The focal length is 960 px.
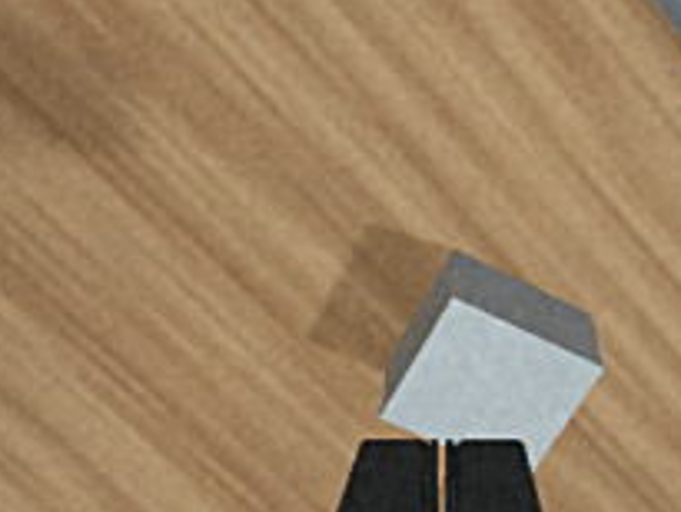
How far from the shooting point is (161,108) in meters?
0.183

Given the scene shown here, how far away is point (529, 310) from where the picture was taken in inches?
7.20

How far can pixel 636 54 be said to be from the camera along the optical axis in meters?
0.167

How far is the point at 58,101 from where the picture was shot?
0.608ft

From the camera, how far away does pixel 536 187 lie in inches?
7.16

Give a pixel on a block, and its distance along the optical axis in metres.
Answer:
(489,360), 0.179 metres

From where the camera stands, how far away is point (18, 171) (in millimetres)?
193
